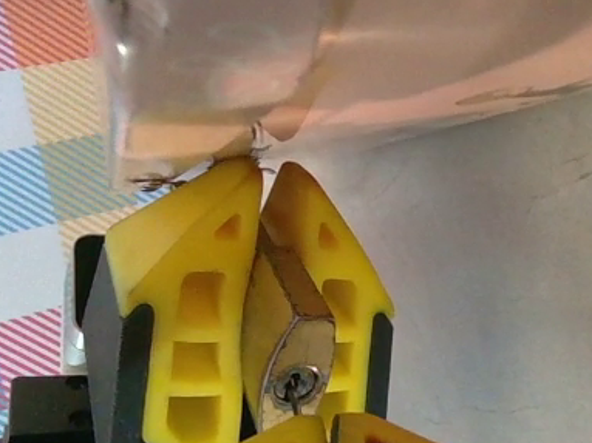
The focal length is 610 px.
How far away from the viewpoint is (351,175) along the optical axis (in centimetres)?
27.1

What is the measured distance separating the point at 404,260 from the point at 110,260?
14.2 centimetres

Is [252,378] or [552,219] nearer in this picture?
[252,378]

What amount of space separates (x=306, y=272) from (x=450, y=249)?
0.307 feet

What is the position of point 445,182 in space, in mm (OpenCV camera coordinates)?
(49, -13, 197)

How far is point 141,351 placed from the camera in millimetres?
117

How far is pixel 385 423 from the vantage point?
85mm

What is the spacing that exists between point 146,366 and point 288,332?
0.094ft

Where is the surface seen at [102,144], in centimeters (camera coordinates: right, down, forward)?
(-21.3, -8.6, 68.1)

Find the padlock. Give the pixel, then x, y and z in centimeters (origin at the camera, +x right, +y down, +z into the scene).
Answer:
(283, 346), at (-0.2, 2.3, 11.4)

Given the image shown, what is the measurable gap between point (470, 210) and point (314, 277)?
76 millimetres

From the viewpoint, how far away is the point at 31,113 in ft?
2.182

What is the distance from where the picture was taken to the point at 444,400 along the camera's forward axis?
0.238 meters

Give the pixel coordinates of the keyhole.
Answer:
(291, 385)

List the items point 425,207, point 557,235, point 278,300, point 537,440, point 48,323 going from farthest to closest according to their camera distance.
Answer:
point 48,323 → point 425,207 → point 537,440 → point 557,235 → point 278,300

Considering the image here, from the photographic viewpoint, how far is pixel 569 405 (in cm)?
16.4

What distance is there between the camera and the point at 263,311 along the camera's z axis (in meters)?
0.122

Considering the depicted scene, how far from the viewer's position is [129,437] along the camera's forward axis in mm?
116

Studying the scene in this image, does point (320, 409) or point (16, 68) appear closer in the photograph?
point (320, 409)
